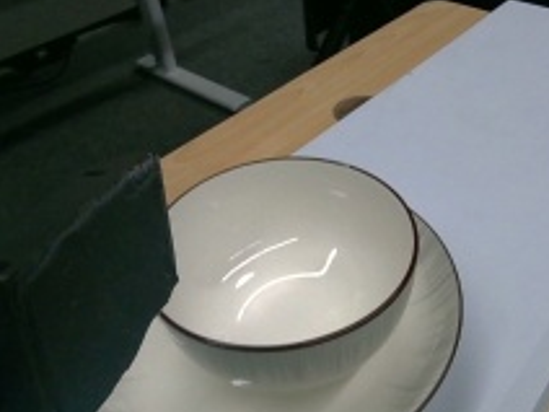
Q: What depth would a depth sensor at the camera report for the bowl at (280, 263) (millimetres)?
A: 304 mm
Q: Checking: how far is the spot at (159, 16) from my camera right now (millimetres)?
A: 1864 mm
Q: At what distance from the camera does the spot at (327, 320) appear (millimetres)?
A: 287 mm
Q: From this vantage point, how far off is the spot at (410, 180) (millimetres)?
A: 371 mm
